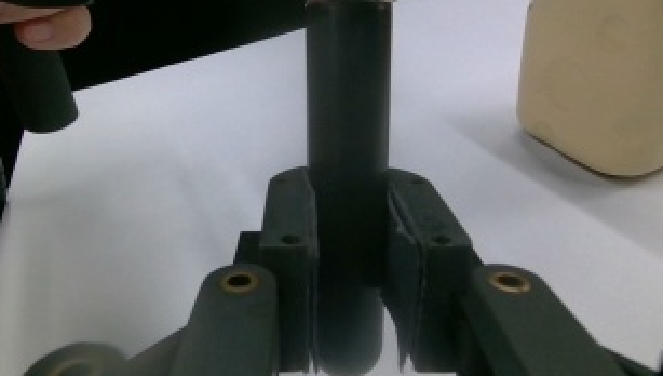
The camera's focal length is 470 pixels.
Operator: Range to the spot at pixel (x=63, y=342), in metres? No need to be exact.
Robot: roughly 0.21 metres
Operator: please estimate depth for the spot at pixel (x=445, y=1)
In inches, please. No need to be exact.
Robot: roughly 20 inches
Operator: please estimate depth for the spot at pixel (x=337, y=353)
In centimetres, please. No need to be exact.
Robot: roughly 9 centimetres
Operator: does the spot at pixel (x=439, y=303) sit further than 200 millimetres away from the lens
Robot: no
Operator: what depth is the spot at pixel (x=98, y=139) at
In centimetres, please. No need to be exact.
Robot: roughly 36 centimetres
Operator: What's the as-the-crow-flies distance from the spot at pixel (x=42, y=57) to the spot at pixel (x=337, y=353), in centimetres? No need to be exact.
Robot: roughly 17 centimetres
